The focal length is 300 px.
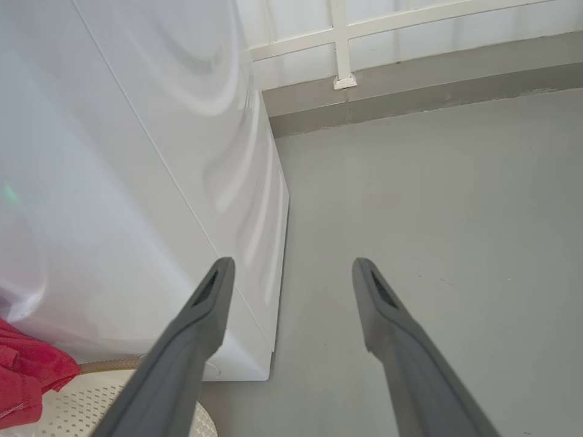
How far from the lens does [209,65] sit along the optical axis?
1.193 ft

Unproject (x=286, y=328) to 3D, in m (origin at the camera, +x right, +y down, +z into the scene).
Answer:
(-0.010, 0.195, 0.511)

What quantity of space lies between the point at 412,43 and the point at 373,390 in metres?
1.174

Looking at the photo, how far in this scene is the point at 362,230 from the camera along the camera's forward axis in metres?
0.653

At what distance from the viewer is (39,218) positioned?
0.686 ft

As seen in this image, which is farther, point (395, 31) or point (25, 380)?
point (395, 31)

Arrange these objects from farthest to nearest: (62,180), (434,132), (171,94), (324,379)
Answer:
(434,132), (324,379), (171,94), (62,180)

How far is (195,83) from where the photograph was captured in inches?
12.48

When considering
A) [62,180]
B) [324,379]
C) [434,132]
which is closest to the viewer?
[62,180]

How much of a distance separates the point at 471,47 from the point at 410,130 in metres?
0.498

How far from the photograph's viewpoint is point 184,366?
6.5 centimetres

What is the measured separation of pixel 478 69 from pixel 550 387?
93.2cm

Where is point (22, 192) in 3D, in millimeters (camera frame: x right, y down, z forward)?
(-181, -18, 194)

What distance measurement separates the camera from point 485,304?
471 millimetres

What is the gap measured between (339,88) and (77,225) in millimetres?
1018

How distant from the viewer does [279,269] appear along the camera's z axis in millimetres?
577

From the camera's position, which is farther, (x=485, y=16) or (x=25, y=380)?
(x=485, y=16)

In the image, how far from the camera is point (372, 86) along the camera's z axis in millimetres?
1031

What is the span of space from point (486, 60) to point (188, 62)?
3.478 feet

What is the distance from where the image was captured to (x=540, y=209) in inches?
23.32

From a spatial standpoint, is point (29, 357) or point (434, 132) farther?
point (434, 132)

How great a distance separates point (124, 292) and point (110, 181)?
133mm

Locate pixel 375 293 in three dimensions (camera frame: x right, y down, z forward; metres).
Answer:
(0.025, 0.022, 0.088)
